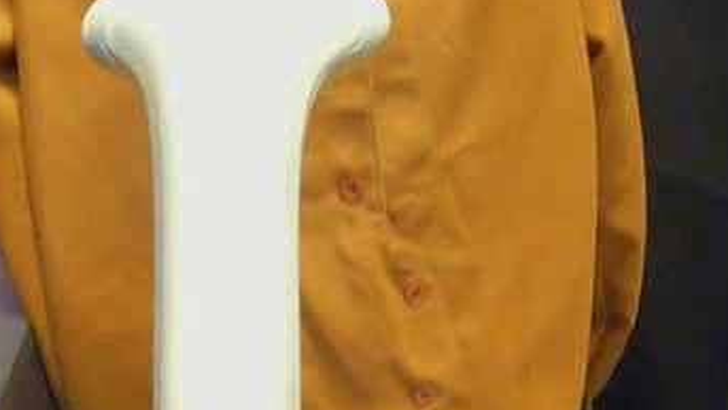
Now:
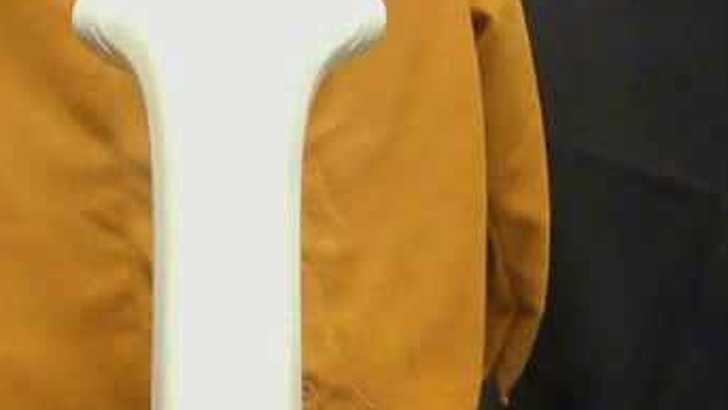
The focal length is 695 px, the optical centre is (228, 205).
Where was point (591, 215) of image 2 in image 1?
[672, 232]
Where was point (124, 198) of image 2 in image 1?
hidden
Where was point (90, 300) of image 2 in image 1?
hidden
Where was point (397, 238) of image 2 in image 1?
[517, 253]
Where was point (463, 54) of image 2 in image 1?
[579, 78]
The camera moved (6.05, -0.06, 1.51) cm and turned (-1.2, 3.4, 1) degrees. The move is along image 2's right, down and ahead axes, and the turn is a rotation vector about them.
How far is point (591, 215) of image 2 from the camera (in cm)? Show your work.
In image 1: (672, 232)
Lens distortion: too large to triangulate
Depth by eye ≈ 80.2 cm
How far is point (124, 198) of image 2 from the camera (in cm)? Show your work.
In image 1: hidden, so can't triangulate
Depth by eye ≈ 41.2 cm
